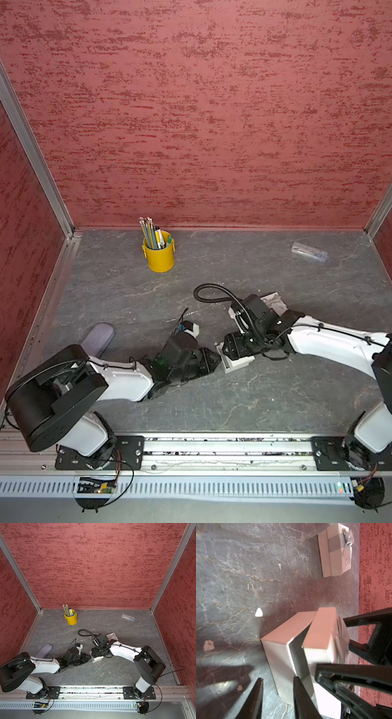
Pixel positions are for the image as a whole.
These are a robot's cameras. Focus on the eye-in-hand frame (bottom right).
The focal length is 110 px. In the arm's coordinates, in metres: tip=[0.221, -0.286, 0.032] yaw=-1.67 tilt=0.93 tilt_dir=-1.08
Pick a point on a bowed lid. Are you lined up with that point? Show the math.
Bowed lid: at (321, 631)
Going straight down, the gripper lands at: (261, 674)
Error right in the image ≈ 0.023 m
Error up in the image ≈ 0.041 m
Image right, in the arm's axes = (cos(yaw), sin(yaw)) = (cos(-1.67), sin(-1.67)) = (-0.099, -0.995)
Image up, in the arm's axes = (-sin(yaw), cos(yaw)) = (0.995, -0.099)
Move = error right × image right + error up × image up = 0.023 × (-0.099, -0.995) + 0.041 × (0.995, -0.099) = (0.039, -0.027) m
Goal = tip + move = (0.221, -0.286) + (0.039, -0.027) = (0.260, -0.313) m
Distance to move = √(0.039² + (-0.027)²) = 0.047 m
Lined up (within 0.02 m)? 0.047 ≥ 0.02, so no
